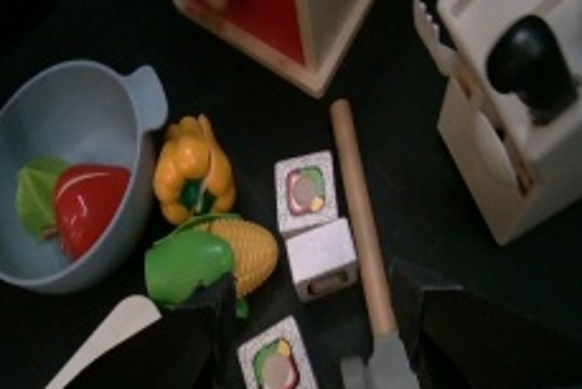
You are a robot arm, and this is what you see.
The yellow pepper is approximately 4.7 centimeters in width.
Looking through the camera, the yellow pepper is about 25.2 centimeters away.
